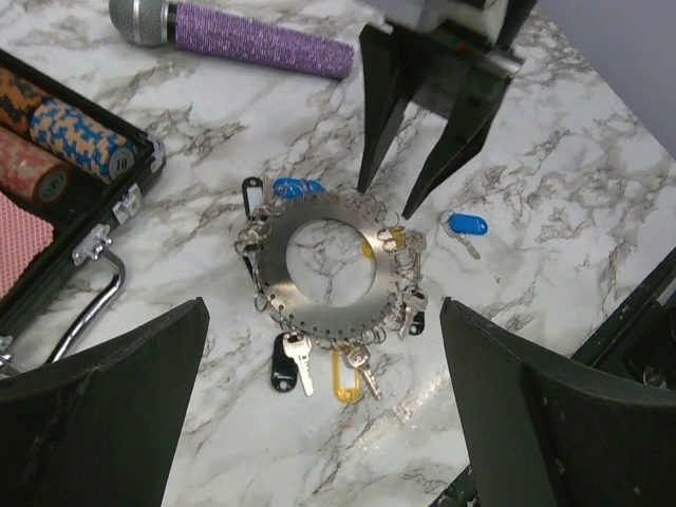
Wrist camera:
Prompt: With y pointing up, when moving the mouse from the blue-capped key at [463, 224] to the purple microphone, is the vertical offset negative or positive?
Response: Positive

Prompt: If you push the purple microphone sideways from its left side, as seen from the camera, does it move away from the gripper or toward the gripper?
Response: Toward the gripper

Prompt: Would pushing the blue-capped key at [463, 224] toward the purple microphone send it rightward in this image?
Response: No

